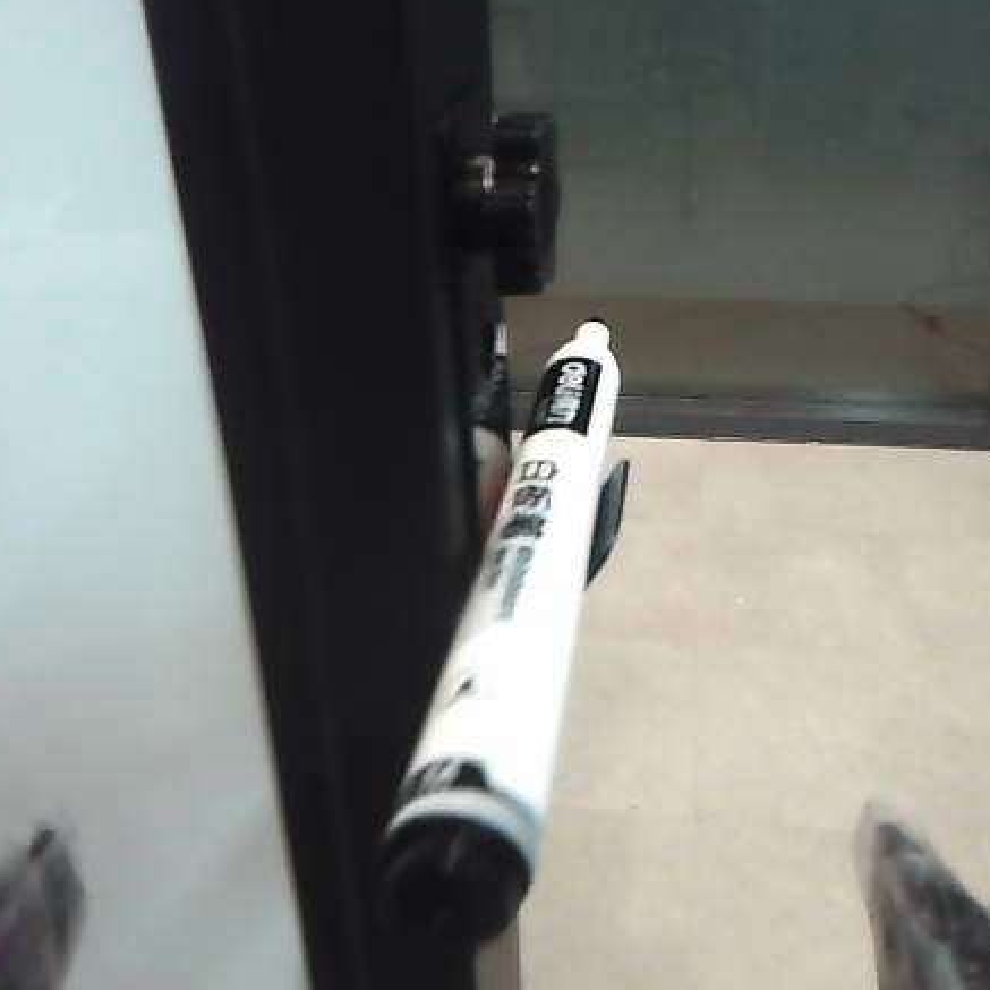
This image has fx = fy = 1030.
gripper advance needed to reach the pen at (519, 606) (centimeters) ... 3.5
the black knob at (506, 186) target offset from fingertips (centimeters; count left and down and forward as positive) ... (-0.1, -4.4, 5.6)
